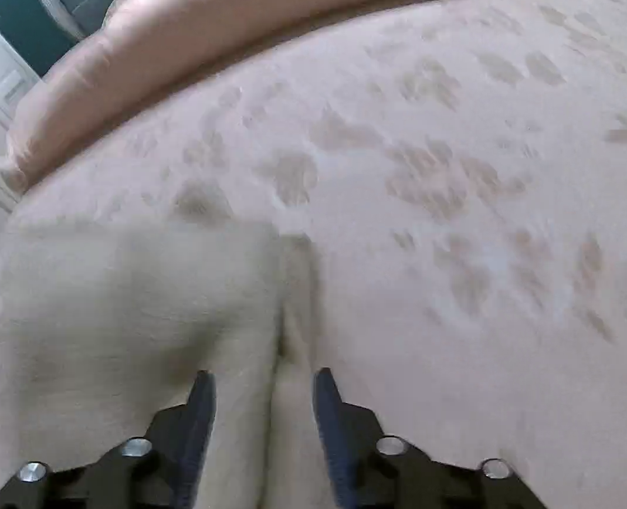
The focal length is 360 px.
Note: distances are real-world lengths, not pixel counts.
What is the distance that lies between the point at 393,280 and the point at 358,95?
0.859 ft

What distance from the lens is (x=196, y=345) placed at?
0.208 m

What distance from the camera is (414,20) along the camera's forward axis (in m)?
0.507

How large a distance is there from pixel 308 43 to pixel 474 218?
47.1 centimetres

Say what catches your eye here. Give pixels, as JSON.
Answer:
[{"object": "cloth", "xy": [145, 315]}]

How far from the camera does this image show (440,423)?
0.187 m

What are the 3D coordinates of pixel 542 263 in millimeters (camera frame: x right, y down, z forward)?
(164, 2, 221)

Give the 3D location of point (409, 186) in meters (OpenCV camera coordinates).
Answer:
(0.083, -0.059, 0.301)

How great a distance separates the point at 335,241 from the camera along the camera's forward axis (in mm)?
294

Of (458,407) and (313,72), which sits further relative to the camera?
(313,72)

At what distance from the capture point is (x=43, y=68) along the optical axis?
1443 mm

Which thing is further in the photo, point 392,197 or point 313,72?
point 313,72

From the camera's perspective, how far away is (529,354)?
0.625 ft

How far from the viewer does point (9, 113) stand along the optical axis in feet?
4.055

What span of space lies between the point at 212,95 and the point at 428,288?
50.3 cm

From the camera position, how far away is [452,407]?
190 millimetres

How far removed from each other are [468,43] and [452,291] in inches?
15.66

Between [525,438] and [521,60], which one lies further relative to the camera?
[521,60]
